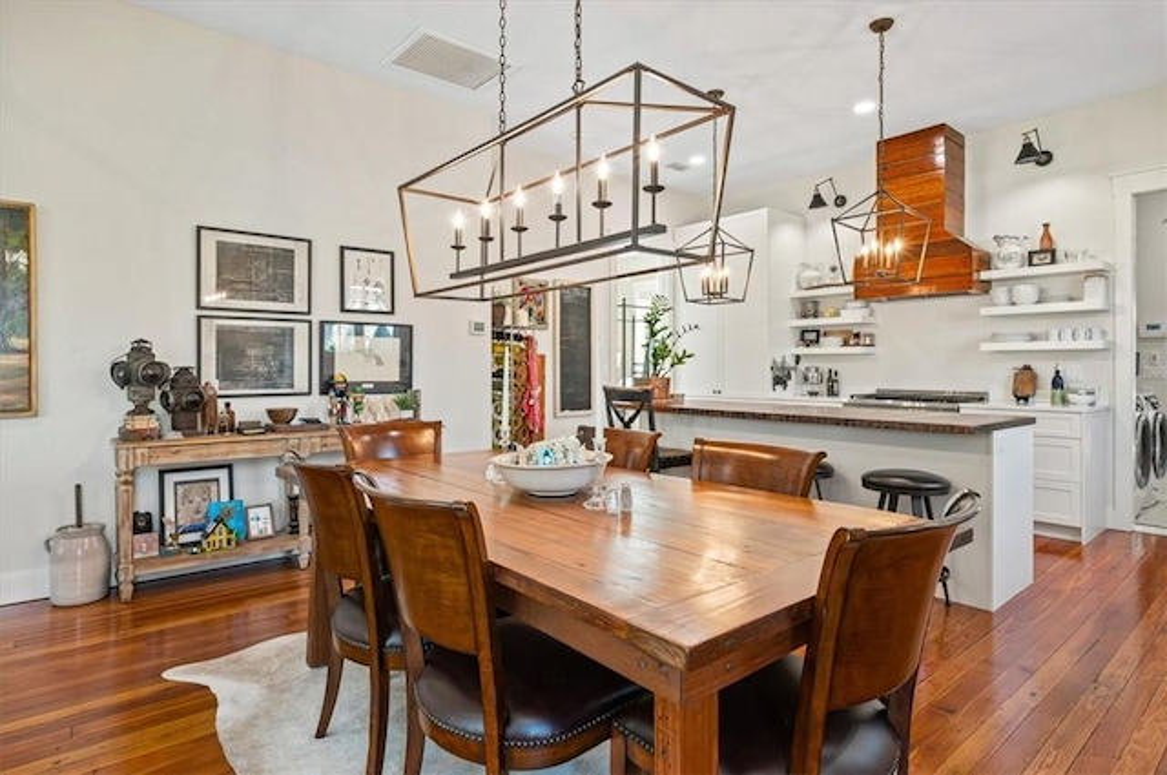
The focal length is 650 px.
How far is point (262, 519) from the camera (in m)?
4.01
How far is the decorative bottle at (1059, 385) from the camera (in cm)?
487.5
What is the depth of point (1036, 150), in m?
5.12
